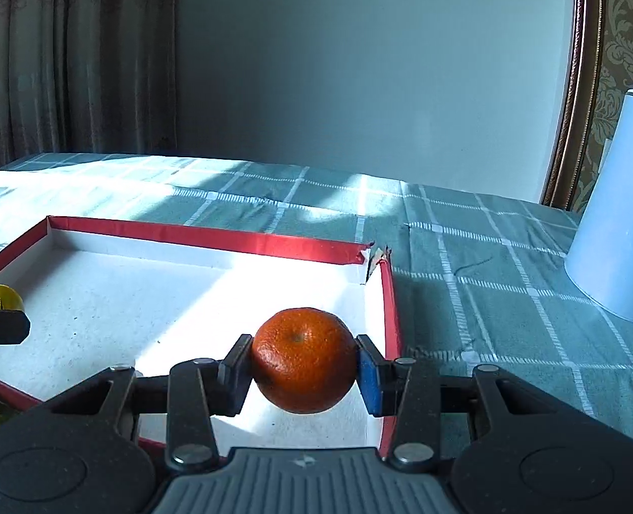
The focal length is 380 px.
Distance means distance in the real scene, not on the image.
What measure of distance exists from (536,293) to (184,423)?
35.2cm

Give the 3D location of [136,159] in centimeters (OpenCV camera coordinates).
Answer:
(-30.3, -16.4, 57.0)

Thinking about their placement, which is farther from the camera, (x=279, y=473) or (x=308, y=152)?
(x=308, y=152)

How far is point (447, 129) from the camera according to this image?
3.031 feet

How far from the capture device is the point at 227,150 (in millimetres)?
1216

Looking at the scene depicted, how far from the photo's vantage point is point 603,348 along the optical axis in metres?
0.25

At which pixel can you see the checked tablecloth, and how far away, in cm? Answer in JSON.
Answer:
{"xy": [534, 320], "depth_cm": 28.6}

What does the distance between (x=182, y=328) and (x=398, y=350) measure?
5.69 inches

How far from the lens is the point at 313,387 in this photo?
11.6 cm

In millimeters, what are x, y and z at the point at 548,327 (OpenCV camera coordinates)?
(201, 61, 278)

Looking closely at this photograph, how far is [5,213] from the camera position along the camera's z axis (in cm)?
36.8

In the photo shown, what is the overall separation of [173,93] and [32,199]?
3.025ft

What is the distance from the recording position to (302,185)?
0.51 m

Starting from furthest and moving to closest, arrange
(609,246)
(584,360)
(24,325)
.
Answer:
(609,246)
(584,360)
(24,325)

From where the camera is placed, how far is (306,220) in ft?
1.35

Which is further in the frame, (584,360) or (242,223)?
(242,223)

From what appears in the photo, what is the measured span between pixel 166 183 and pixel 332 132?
68.5 cm

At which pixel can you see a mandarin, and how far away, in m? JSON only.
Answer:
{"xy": [303, 359], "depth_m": 0.118}

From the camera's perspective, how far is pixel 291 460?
5.6cm
